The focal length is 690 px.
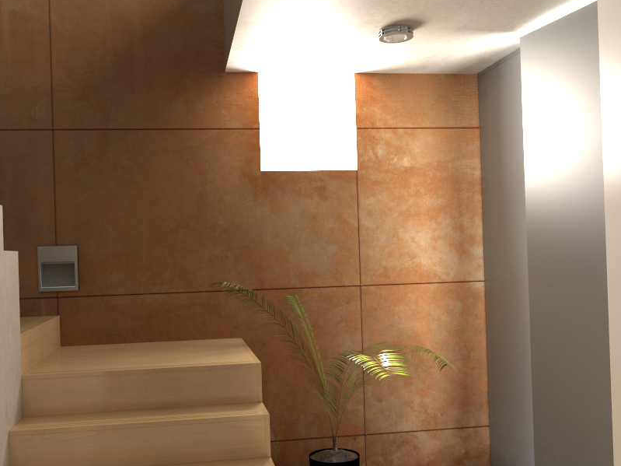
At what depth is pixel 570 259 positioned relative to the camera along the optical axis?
331 cm

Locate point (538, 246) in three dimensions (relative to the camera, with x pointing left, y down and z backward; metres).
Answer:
(-1.14, 0.07, -3.52)

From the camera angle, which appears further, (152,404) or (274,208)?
(274,208)

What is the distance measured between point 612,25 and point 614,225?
0.77 metres

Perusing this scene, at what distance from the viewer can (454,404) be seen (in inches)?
171

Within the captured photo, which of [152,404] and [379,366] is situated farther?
[379,366]

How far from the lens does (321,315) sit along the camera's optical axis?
4.21 metres

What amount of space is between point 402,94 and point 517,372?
1.81m

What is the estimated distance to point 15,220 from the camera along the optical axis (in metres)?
3.89

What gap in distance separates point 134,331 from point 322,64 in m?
1.92

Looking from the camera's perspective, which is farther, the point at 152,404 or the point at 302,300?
the point at 302,300

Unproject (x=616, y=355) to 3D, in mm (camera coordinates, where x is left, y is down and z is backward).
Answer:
(-1201, 480, -2752)

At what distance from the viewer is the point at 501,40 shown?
3762 millimetres

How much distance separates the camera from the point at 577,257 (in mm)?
3267

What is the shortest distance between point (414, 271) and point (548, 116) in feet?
4.29

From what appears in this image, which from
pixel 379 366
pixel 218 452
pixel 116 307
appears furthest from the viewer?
pixel 379 366

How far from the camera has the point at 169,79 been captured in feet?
13.4

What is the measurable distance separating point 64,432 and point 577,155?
2.57 meters

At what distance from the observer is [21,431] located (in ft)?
8.82

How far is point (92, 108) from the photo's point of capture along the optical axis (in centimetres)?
400

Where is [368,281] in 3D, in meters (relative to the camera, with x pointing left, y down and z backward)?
(-0.35, 0.30, -4.27)

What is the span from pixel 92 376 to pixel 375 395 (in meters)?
1.90

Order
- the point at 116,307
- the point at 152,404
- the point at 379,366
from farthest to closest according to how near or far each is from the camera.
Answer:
the point at 379,366 > the point at 116,307 > the point at 152,404
